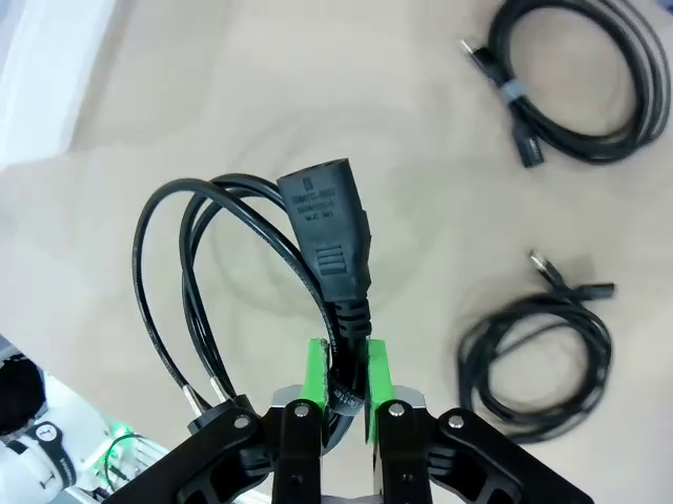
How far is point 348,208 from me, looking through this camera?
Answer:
11.4 cm.
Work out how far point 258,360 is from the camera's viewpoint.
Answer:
31.8 cm.
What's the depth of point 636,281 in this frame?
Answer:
24.8 cm.
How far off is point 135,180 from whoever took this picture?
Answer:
30.5 cm.
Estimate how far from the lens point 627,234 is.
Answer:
24.3 cm.
